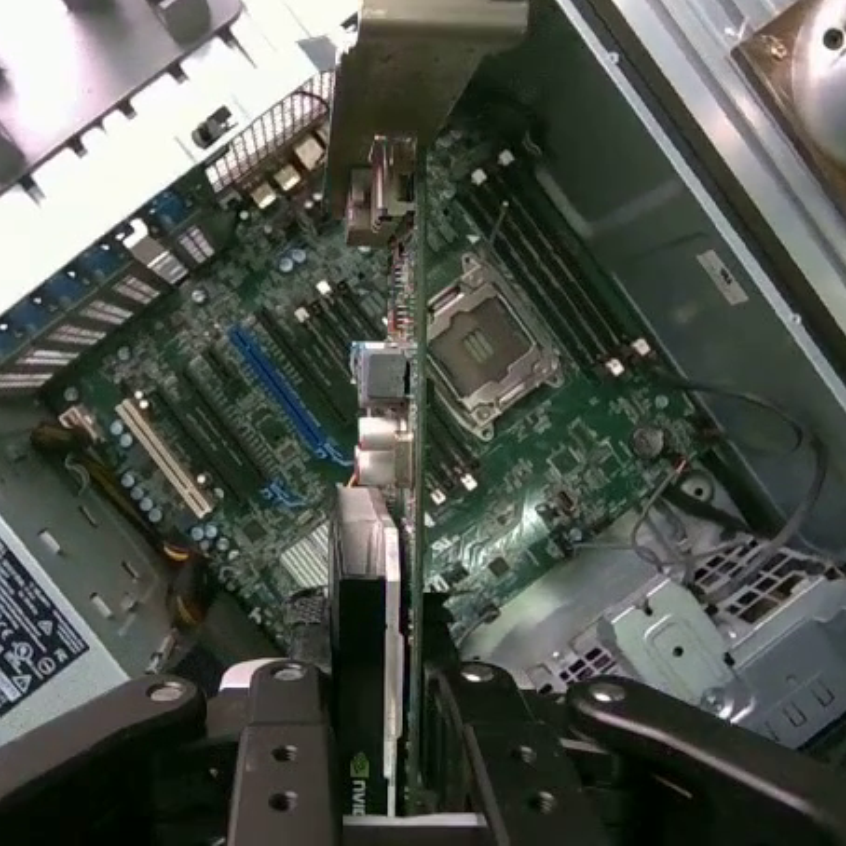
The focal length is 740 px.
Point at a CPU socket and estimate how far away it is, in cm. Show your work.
Position in the image: (491, 356)
Opposite edges: (436, 296), (520, 398)
Span in the image = sqrt((520 - 436)**2 + (398 - 296)**2) = 132 px
Physical span ~ 8.2 cm
Distance = focal length * physical span / span in the image = 740 * 8.2 / 132 = 46.0 cm
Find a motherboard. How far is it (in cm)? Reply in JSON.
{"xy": [218, 403], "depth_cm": 45.6}
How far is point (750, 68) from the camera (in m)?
0.472
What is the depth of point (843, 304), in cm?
49.3
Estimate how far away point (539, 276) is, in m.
0.457
